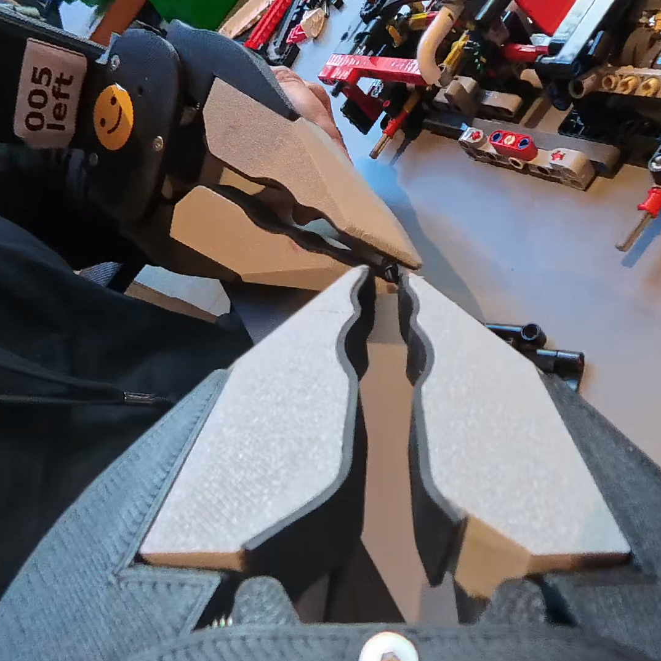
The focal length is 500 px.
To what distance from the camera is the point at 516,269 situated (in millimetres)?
205

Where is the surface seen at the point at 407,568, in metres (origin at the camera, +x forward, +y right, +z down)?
(0.190, 0.032, 0.092)

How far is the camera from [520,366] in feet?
0.309

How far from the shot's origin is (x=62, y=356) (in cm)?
30.6

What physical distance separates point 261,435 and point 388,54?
0.843 ft

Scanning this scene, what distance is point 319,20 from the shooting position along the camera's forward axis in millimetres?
433

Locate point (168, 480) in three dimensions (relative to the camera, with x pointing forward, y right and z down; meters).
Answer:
(0.078, -0.023, 0.022)

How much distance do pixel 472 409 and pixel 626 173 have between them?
158mm

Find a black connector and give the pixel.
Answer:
[538,348]

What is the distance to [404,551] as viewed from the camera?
19.3 centimetres

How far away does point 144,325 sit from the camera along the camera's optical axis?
0.353m

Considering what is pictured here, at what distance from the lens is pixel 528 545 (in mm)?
63

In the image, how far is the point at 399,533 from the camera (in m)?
0.198
